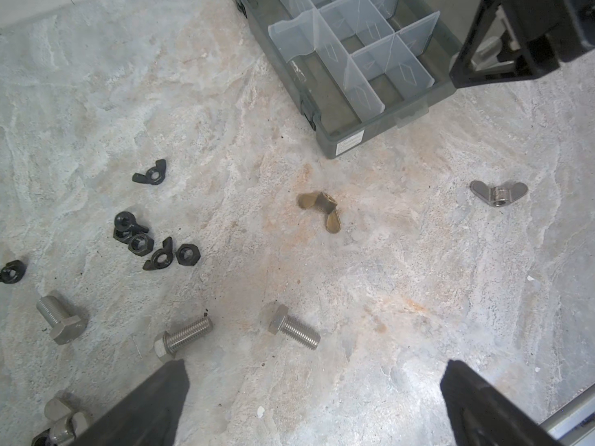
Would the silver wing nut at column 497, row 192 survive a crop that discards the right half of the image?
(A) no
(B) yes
A
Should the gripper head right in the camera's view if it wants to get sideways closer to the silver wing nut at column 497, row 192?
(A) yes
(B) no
A
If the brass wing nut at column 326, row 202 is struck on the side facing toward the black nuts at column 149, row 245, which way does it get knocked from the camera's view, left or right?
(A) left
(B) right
B
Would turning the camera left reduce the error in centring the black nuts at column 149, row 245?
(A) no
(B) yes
B
